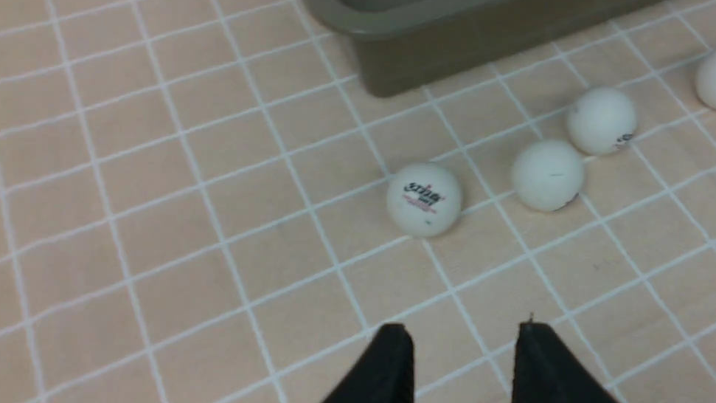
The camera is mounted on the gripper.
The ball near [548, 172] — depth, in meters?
0.341 meters
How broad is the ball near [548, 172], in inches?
1.5 inches
